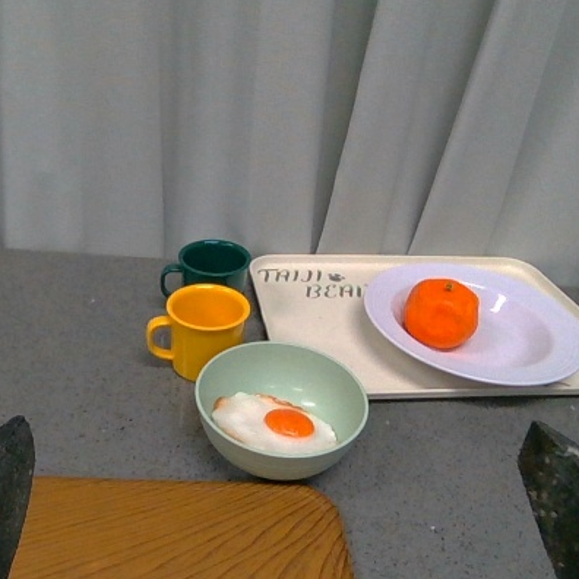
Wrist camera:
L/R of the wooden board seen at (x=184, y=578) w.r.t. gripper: Left.
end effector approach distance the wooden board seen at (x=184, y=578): 164 millimeters.
